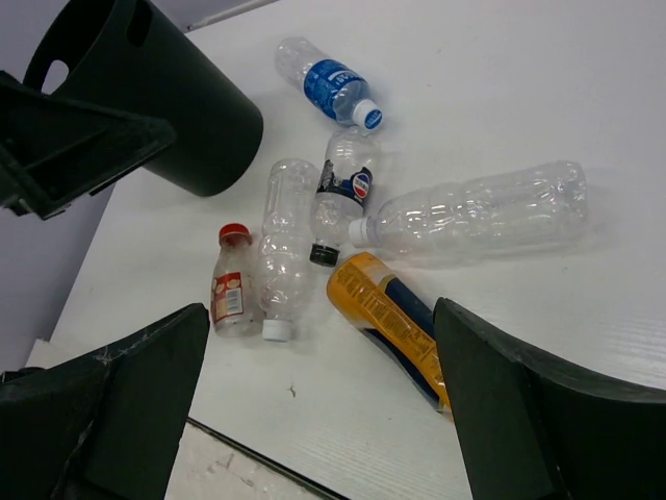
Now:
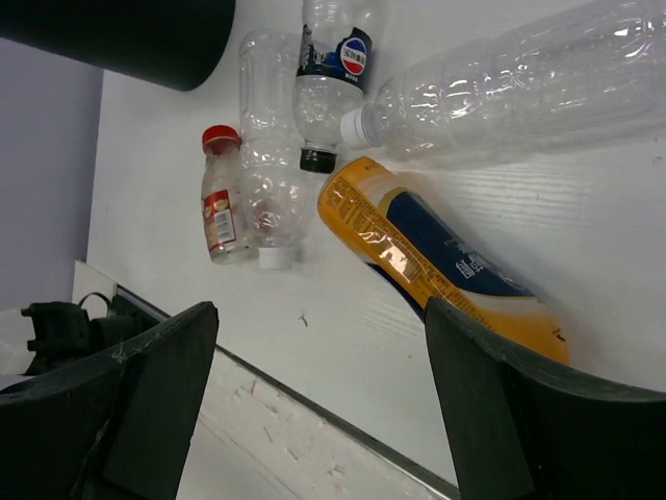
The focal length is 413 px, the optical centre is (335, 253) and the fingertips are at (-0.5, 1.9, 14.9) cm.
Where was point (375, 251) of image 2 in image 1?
[374, 318]
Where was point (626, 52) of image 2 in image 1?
[540, 196]
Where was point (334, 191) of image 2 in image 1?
[344, 272]
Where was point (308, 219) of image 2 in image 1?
[306, 303]
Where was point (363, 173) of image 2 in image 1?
[367, 262]
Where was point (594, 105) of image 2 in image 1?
[523, 227]
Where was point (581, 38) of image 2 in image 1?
[514, 186]
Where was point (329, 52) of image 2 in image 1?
[345, 179]
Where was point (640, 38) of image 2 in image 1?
[547, 189]
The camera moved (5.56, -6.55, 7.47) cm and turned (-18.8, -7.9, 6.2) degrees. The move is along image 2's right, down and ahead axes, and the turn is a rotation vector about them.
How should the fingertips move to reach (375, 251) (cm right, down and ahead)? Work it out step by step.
In image 1: (374, 318)
Lens distortion: small
With the camera's turn undone = (374, 318) rotated by (18.8, 7.9, -6.2) degrees = (433, 173)
Shift in y = 173 - 251 = -78 px
Pixels from centre = 173 - 253 = -80 px
Depth = (focal length * move down - pixels from centre * move ahead) / shift = (413 * (-6.55) - (-80) * 7.47) / (-78) = (-2705.15 - (-597.6)) / (-78) = -2107.55 / (-78) = 27.0 cm
Right of the camera = (x - centre x) * depth / focal length = (375 - 335) * 27.0 / 413 = 2.6 cm
Down from the camera = (y - centre y) * depth / focal length = (251 - 253) * 27.0 / 413 = -0.1 cm
Offset = (right, down, depth) - fingertips = (2.6, -0.1, 27.0) - (-0.5, 1.9, 14.9) = (3.1, -2.0, 12.1) cm
Between the fingers? no
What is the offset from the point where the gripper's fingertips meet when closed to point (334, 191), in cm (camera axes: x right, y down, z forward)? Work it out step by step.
In image 1: (344, 272)
Lens distortion: small
With the camera's turn undone = (344, 272) rotated by (18.8, 7.9, -6.2) degrees = (398, 128)
Shift in x = 398 - 334 = 64 px
Pixels from centre = 398 - 335 = 63 px
Depth = (focal length * move right - pixels from centre * move ahead) / shift = (413 * 5.56 - 63 * 7.47) / 64 = (2296.28 - 470.61) / 64 = 1825.67 / 64 = 28.5 cm
Right of the camera = (x - centre x) * depth / focal length = (334 - 335) * 28.5 / 413 = -0.1 cm
Down from the camera = (y - centre y) * depth / focal length = (191 - 253) * 28.5 / 413 = -4.3 cm
Offset = (right, down, depth) - fingertips = (-0.1, -4.3, 28.5) - (-0.5, 1.9, 14.9) = (0.4, -6.2, 13.6) cm
Between the fingers? no
